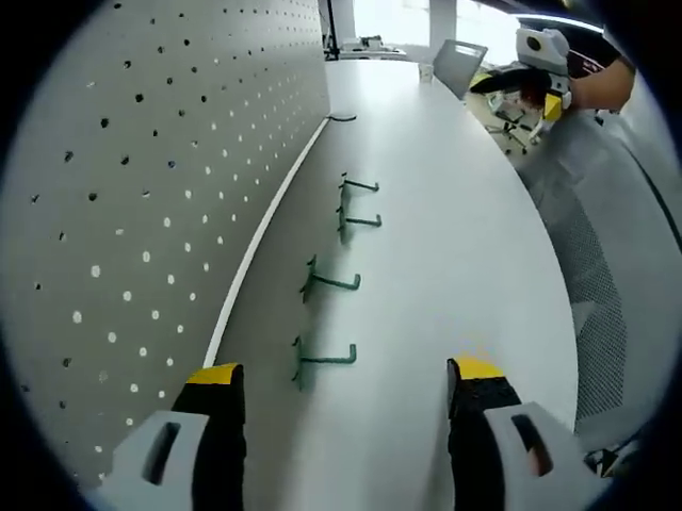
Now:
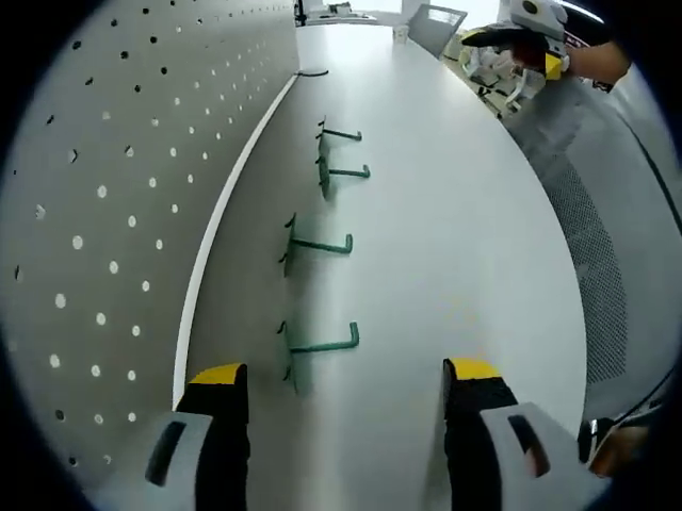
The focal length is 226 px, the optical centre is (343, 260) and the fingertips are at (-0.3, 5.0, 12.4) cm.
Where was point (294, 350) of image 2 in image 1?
[304, 359]
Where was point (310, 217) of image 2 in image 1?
[328, 259]
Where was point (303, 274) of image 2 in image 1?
[317, 303]
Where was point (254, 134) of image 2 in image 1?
[284, 182]
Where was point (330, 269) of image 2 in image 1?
[339, 302]
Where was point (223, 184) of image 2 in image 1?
[253, 233]
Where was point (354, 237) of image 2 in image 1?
[362, 276]
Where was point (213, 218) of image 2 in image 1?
[244, 263]
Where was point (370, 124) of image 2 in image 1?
[389, 171]
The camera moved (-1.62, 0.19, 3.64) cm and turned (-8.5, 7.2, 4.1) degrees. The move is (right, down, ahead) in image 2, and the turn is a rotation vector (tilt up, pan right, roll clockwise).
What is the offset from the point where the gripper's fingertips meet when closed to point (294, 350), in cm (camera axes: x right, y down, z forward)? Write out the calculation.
Match in image 1: (304, 359)
Lens distortion: too large to triangulate
Depth ~ 12.6 cm
Right of the camera ~ -3.0 cm
Down from the camera ~ 5.5 cm
Offset = (right, down, depth) - fingertips = (-3.0, 5.5, 12.6) - (-0.3, 5.0, 12.4) = (-2.7, 0.5, 0.2) cm
If I closed now, would that point be between the fingertips? maybe
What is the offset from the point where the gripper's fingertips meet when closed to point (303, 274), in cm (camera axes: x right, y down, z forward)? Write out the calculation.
Match in image 1: (317, 303)
Lens distortion: too large to triangulate
Depth ~ 14.6 cm
Right of the camera = (x - centre x) * depth / focal length = (303 - 343) * 14.6 / 226 = -2.6 cm
Down from the camera = (y - centre y) * depth / focal length = (274 - 260) * 14.6 / 226 = 0.9 cm
Offset = (right, down, depth) - fingertips = (-2.6, 0.9, 14.6) - (-0.3, 5.0, 12.4) = (-2.3, -4.1, 2.2) cm
If I closed now, would that point be between the fingertips? no
